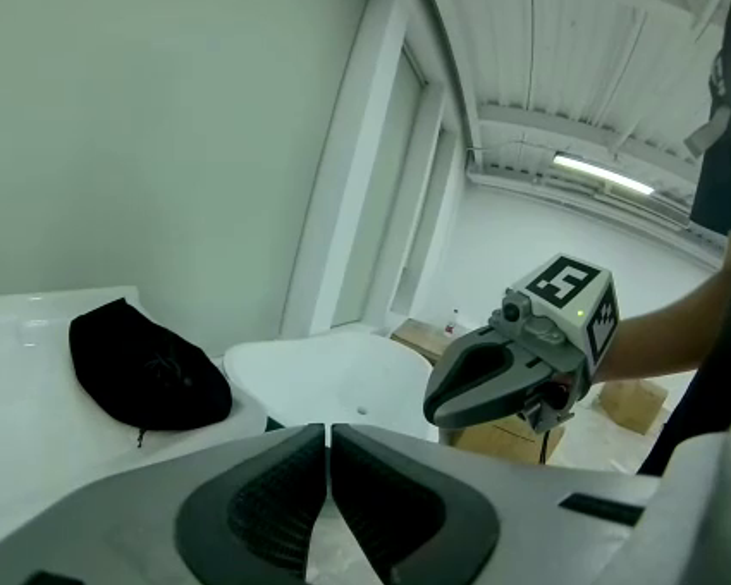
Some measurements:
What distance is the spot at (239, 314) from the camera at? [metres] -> The depth is 1.029 m.
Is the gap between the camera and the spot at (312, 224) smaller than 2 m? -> Yes
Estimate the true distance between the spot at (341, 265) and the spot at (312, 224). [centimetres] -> My estimate is 26.1 cm.
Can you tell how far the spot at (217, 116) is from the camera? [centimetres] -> Close to 66.1 cm.
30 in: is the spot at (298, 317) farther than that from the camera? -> Yes
